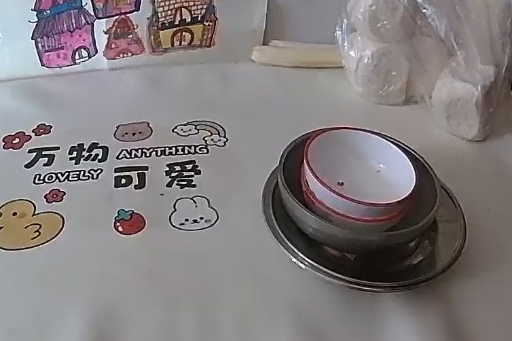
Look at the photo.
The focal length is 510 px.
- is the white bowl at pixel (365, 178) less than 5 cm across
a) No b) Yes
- a) No
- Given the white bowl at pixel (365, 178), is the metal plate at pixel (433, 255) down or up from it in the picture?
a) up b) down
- b) down
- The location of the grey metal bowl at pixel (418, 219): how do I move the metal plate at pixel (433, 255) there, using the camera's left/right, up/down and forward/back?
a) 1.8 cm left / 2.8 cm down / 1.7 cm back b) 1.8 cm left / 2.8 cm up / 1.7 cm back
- b) 1.8 cm left / 2.8 cm up / 1.7 cm back
